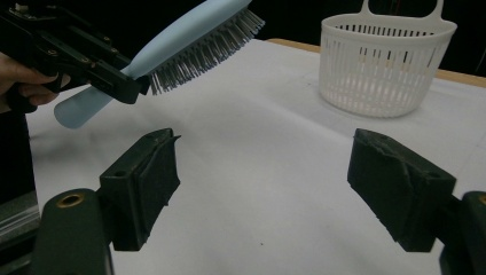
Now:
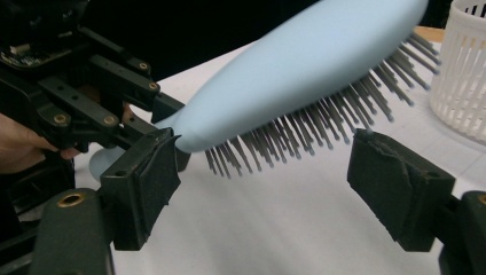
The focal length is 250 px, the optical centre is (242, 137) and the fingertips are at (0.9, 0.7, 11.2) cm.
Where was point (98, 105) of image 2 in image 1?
[76, 51]
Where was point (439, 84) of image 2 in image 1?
[327, 79]
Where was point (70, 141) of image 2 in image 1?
[55, 69]
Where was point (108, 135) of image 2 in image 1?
[82, 70]
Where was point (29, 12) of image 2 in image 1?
out of view
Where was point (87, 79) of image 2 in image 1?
[65, 39]
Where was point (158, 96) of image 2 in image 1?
[118, 56]
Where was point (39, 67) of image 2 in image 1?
[35, 21]
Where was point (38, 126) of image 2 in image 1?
[32, 58]
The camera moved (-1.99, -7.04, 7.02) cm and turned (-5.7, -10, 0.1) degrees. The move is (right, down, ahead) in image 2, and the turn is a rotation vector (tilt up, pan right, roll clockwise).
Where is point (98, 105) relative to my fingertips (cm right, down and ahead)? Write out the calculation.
Same point in image 1: (76, 51)
Lens distortion: small
With the camera's turn undone = (76, 51) rotated by (5.7, 10, -0.1) degrees = (128, 32)
Shift in y = 32 - 105 = -73 px
Pixels from centre = 32 - 137 = -105 px
Depth = (focal length * move down - pixels from centre * move ahead) / shift = (250 * (-7.04) - (-105) * 7.02) / (-73) = (-1760 - (-737.1)) / (-73) = -1022.9 / (-73) = 14.0 cm
Right of the camera = (x - centre x) * depth / focal length = (98 - 242) * 14.0 / 250 = -8.1 cm
Down from the camera = (y - centre y) * depth / focal length = (105 - 137) * 14.0 / 250 = -1.8 cm
Offset = (right, down, depth) - fingertips = (-8.1, -1.8, 14.0) - (0.9, 0.7, 11.2) = (-9.0, -2.5, 2.8) cm
Between the fingers? no
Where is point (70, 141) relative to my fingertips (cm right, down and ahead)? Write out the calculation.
Same point in image 1: (55, 69)
Lens distortion: small
With the camera's turn undone = (55, 69) rotated by (5.7, 10, -0.1) degrees = (111, 50)
Shift in y = 50 - 141 = -91 px
Pixels from centre = 50 - 137 = -87 px
Depth = (focal length * move down - pixels from centre * move ahead) / shift = (250 * (-7.04) - (-87) * 7.02) / (-91) = (-1760 - (-610.74)) / (-91) = -1149.26 / (-91) = 12.6 cm
Right of the camera = (x - centre x) * depth / focal length = (70 - 242) * 12.6 / 250 = -8.7 cm
Down from the camera = (y - centre y) * depth / focal length = (141 - 137) * 12.6 / 250 = 0.2 cm
Offset = (right, down, depth) - fingertips = (-8.7, 0.2, 12.6) - (0.9, 0.7, 11.2) = (-9.6, -0.5, 1.4) cm
Between the fingers? no
